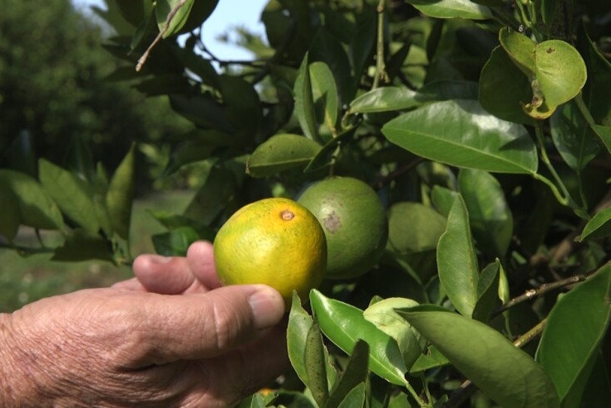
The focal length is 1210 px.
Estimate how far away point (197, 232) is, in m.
0.88
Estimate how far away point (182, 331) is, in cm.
73.7
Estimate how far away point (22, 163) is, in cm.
96.4
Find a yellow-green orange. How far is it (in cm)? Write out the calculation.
Position in the image: (272, 247)
Edges: (214, 240), (326, 255)
Size in the image = √((326 - 214)² + (255 - 240)²) = 113 px
Actual size ≈ 6.9 cm
Distance = focal length × actual size / size in the image = 1210 × 6.9 / 113 = 73.9 cm
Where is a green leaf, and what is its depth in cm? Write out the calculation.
Position in the image: (465, 137)
Edges: (387, 122), (536, 152)
Size in the image = √((536 - 387)² + (152 - 122)²) = 152 px
Actual size ≈ 8.9 cm
Distance = focal length × actual size / size in the image = 1210 × 8.9 / 152 = 70.8 cm
